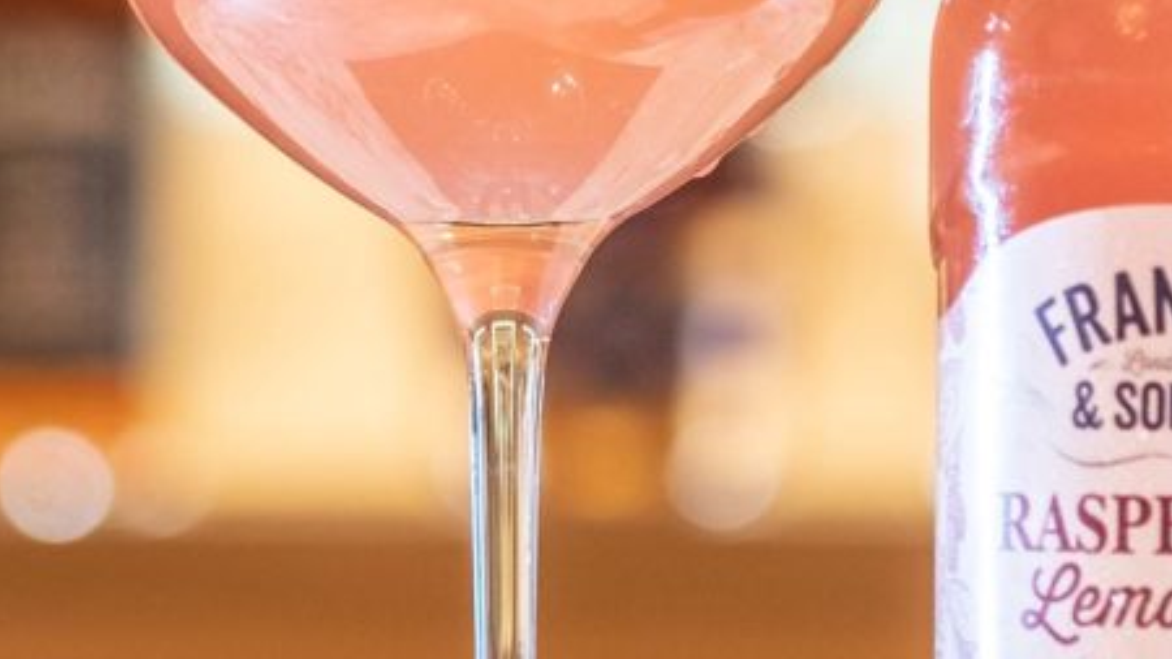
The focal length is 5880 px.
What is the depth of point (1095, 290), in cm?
124.4
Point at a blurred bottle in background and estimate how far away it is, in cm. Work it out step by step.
Position in the image: (631, 355)
Edges: (579, 519), (733, 154)
Apparent size = sqrt((733 - 579)**2 + (519 - 154)**2) = 396 px
Physical size ~ 12.8 cm
Distance = focal length * physical size / apparent size = 5880 * 12.8 / 396 = 190.1 cm
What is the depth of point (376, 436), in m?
2.10
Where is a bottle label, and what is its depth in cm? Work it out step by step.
Position in the image: (42, 191)
Edges: (37, 368), (45, 9)
Apparent size = sqrt((45 - 37)**2 + (368 - 9)**2) = 359 px
Physical size ~ 12.2 cm
Distance = focal length * physical size / apparent size = 5880 * 12.2 / 359 = 199.8 cm
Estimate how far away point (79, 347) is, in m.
1.98
